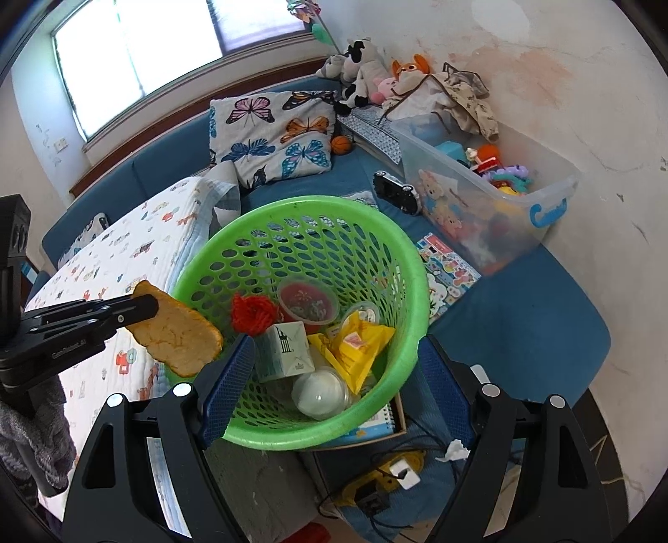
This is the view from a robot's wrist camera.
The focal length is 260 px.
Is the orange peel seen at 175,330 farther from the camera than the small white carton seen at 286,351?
no
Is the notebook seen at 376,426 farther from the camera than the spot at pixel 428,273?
no
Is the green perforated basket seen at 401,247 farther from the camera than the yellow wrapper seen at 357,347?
no
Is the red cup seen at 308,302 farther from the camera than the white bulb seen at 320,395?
yes
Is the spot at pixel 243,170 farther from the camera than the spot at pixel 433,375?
yes
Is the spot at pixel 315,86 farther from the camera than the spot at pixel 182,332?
yes
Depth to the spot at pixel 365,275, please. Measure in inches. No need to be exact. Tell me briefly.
Looks like 13 inches.
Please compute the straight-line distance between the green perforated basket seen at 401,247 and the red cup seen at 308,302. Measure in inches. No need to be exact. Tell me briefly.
It's about 7 inches.
